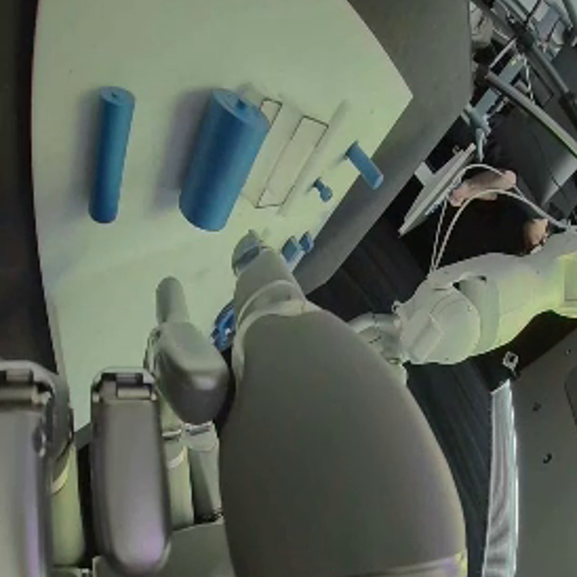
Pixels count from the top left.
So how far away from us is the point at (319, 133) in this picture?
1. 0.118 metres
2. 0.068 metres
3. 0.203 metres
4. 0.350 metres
3.

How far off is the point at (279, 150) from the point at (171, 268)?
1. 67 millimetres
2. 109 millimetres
2.

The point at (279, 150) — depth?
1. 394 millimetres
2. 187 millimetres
2.

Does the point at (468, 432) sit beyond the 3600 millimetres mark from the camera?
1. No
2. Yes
1.

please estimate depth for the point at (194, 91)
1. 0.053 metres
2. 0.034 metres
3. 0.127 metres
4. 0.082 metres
3.

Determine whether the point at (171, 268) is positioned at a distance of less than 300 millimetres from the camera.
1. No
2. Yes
2.

